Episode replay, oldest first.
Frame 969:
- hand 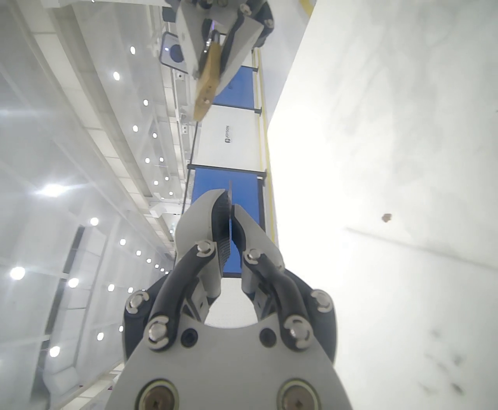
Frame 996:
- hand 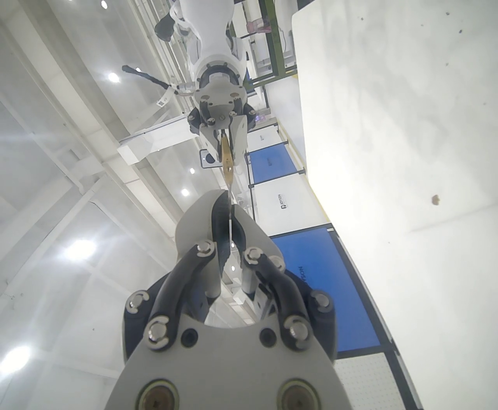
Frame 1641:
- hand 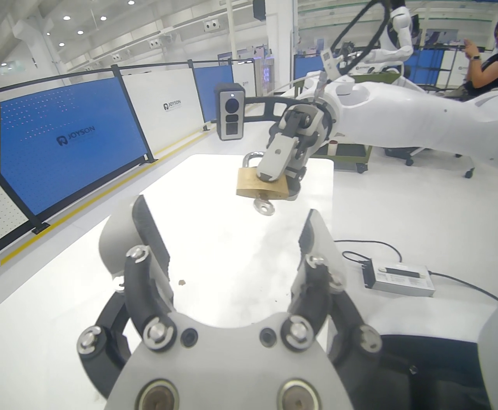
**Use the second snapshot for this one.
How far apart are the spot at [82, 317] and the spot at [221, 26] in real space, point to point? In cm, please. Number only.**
386

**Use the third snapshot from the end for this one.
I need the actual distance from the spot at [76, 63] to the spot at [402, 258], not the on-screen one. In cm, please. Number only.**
489

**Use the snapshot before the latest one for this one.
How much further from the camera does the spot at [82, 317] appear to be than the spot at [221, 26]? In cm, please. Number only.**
240

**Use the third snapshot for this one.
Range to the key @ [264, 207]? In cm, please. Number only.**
17

